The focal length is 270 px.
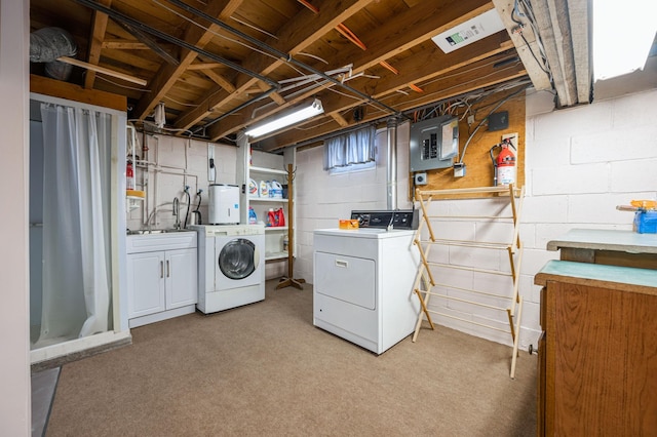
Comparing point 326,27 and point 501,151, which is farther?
point 501,151

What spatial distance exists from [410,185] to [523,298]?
4.81ft

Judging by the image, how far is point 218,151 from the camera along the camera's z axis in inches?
157

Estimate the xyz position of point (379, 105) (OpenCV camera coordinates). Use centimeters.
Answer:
(51, -113, 267)

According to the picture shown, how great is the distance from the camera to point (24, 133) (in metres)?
0.89

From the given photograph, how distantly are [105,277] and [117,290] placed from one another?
159 mm

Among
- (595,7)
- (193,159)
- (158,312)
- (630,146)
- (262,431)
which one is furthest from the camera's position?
(193,159)

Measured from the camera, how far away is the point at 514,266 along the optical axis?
2160 millimetres

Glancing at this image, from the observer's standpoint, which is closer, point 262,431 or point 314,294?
point 262,431

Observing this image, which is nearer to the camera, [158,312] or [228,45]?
[228,45]

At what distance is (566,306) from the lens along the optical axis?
833mm

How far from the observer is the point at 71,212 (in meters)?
2.21

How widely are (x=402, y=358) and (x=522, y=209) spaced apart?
1.58 metres

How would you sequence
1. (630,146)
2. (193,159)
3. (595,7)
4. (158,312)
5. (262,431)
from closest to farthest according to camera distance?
(595,7) < (262,431) < (630,146) < (158,312) < (193,159)

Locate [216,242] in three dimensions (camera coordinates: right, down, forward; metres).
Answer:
(-1.31, 0.28, 3.12)

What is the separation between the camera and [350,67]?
1997mm

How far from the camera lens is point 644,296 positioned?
28.7 inches

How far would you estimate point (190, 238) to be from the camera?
10.2ft

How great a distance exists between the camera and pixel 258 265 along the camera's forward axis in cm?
347

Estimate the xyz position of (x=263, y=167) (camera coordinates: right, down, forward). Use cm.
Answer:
(-105, -82, 433)

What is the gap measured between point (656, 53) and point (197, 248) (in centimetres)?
421

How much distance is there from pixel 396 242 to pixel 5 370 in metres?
2.25

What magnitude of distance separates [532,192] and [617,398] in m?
1.88
